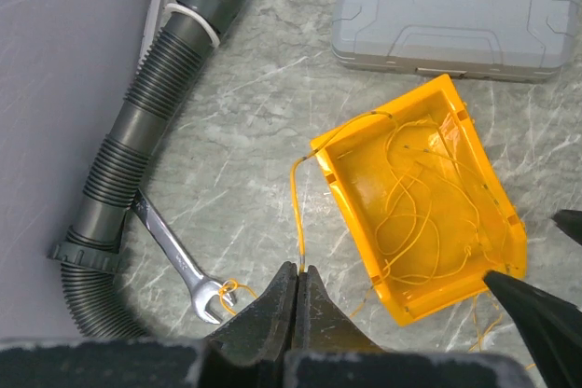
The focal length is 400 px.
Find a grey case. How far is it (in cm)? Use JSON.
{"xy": [456, 31], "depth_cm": 33.2}
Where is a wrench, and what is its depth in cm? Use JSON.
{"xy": [172, 255], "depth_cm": 42.1}
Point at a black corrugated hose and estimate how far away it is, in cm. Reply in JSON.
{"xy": [125, 156], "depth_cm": 38.3}
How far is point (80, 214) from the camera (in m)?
0.389
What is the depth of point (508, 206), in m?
0.303
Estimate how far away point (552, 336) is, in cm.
20.0
